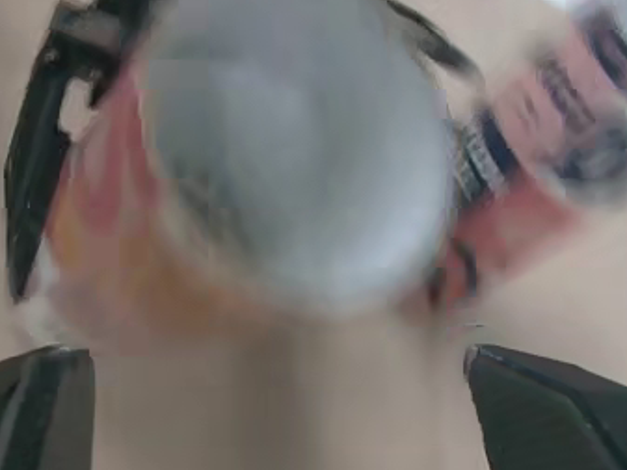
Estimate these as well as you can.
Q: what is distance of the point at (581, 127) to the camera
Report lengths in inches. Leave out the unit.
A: 12
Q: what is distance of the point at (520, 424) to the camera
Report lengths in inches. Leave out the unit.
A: 4
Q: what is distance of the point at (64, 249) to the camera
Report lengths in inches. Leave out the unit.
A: 7
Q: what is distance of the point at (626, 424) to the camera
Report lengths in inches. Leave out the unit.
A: 3
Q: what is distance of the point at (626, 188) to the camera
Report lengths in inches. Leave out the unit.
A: 12
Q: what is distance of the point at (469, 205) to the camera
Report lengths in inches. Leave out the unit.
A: 13
